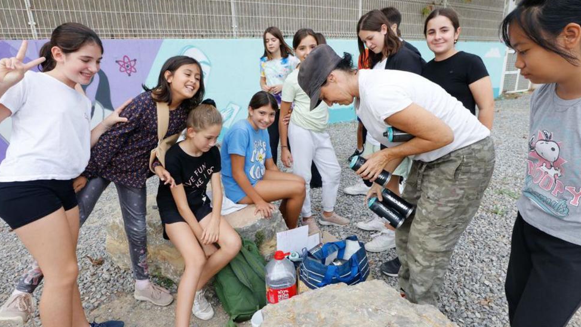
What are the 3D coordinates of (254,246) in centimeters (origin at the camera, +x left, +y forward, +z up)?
(26, 265, -61)

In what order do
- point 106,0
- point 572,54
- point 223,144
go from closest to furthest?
point 572,54 < point 223,144 < point 106,0

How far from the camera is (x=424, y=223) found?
200 cm

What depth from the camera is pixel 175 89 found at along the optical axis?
228 centimetres

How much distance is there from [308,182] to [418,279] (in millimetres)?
1640

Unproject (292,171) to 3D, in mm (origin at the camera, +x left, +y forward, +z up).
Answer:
(-24, 3572, -84)

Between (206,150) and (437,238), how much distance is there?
5.00ft

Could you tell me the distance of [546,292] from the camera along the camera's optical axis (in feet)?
4.43

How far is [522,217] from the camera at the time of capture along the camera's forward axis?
1.56 meters

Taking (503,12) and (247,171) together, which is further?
(503,12)

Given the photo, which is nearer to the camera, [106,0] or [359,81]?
[359,81]

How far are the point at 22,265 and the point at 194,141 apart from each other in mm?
2151

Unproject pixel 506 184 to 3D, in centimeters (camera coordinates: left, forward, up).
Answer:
(-287, 474, -28)

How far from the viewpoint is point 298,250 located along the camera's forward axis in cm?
270

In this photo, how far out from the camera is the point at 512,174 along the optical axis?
5.04m

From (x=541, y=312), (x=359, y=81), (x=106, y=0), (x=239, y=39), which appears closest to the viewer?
(x=541, y=312)

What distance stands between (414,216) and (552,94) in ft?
3.45

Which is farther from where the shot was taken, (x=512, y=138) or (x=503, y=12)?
(x=503, y=12)

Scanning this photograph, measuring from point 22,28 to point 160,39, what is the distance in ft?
5.82

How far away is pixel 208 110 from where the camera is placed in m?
2.31

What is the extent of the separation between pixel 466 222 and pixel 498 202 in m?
2.65

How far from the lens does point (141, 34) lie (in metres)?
5.73

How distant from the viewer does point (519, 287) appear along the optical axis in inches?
64.1
